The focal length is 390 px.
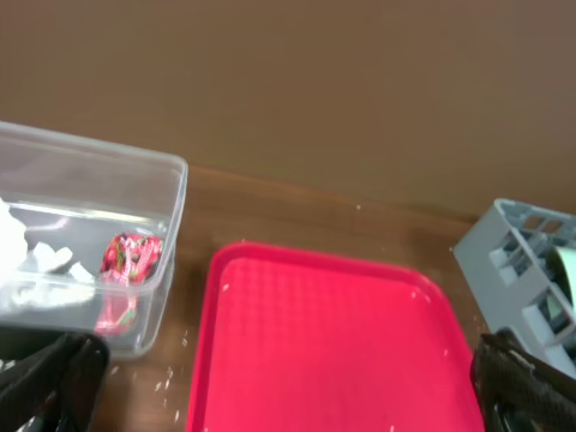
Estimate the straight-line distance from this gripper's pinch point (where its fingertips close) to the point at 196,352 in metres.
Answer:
0.280

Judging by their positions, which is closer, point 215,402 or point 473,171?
point 215,402

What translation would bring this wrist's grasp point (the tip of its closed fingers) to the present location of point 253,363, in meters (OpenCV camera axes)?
(-0.031, 0.106, 0.275)

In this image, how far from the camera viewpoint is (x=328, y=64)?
1.681 feet

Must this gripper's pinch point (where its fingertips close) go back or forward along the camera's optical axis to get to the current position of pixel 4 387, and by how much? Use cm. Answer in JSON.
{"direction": "back", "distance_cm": 2.9}

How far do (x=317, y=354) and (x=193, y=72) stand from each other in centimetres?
38.1

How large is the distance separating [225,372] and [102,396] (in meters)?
0.102

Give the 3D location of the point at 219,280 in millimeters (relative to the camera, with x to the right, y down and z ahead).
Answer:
(-77, 72, 434)

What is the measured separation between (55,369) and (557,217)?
0.663 metres

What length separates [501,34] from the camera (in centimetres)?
49.5

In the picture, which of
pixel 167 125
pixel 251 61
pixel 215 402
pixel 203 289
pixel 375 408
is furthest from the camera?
pixel 167 125

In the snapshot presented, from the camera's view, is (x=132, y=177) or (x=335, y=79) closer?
(x=132, y=177)

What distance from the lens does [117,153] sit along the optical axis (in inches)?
16.01

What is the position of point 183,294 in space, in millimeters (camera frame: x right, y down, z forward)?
(-111, 83, 411)

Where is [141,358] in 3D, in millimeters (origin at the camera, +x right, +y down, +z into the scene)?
(-132, 128, 348)

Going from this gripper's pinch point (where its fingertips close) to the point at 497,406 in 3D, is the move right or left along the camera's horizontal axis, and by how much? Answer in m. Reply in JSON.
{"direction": "right", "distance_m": 0.047}

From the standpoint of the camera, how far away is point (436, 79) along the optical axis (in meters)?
0.532

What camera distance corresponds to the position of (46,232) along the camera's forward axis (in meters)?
0.422

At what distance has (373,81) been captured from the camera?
529mm

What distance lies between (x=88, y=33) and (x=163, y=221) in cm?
24.8

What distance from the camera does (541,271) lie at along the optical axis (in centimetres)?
44.2

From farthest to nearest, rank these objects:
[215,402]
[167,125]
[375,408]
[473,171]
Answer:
[473,171], [167,125], [375,408], [215,402]

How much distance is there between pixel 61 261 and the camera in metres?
0.382

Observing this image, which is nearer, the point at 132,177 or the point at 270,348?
the point at 270,348

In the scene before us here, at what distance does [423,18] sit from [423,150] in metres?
0.192

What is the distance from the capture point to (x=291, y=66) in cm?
51.3

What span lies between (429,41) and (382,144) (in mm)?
153
